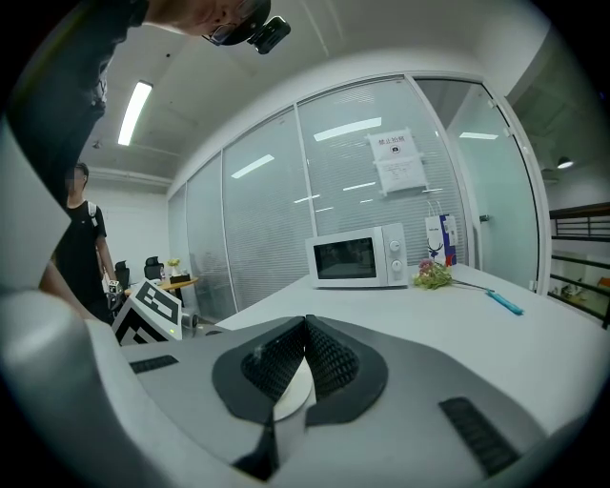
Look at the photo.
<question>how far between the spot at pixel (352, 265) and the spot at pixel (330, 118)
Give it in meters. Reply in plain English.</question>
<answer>~1.201 m</answer>
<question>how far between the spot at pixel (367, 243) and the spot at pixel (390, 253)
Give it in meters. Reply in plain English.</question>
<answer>~0.094 m</answer>
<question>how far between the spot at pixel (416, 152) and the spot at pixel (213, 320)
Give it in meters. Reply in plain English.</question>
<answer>~2.992 m</answer>
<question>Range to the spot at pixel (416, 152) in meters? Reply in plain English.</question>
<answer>Maybe 0.737 m.</answer>
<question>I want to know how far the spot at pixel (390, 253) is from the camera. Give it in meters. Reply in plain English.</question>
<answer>About 0.487 m.</answer>
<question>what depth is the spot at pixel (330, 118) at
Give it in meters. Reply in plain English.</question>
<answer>Depth: 0.966 m.</answer>
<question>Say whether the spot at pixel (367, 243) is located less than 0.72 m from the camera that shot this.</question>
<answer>Yes.</answer>
